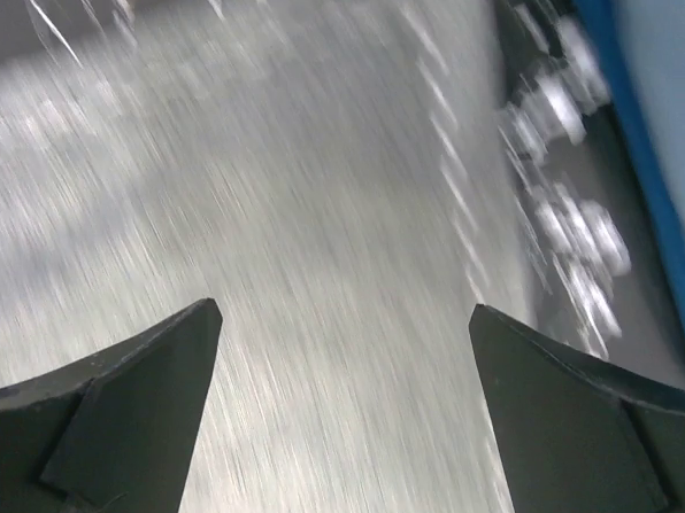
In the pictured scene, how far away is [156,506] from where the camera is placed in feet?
0.339

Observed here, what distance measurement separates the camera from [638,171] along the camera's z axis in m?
0.168

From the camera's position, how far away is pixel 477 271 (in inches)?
7.46

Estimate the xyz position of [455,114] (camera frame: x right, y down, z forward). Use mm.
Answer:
(43, -55, 171)

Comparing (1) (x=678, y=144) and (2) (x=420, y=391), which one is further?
(2) (x=420, y=391)

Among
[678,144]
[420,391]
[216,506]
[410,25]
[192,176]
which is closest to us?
[678,144]

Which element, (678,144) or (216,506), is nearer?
(678,144)

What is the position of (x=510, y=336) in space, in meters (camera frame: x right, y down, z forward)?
(0.042, 0.020, 0.113)

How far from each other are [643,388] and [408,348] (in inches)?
4.99

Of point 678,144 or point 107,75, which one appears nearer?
point 678,144

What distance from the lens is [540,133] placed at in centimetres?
17.2

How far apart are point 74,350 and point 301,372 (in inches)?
4.27

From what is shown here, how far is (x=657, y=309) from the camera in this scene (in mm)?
190

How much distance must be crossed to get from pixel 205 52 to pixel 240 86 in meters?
0.018

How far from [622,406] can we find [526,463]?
43 millimetres

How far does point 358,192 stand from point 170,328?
0.094 m

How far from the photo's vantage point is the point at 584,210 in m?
0.179

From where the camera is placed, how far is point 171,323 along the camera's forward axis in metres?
0.123

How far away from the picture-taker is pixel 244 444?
0.223 m

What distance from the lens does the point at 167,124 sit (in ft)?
0.585

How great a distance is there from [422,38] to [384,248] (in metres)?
0.081

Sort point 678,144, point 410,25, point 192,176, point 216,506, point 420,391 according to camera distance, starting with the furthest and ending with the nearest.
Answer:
point 216,506 > point 420,391 > point 192,176 > point 410,25 > point 678,144

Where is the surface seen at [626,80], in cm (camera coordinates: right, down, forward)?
(9.3, -5.8, 14.6)
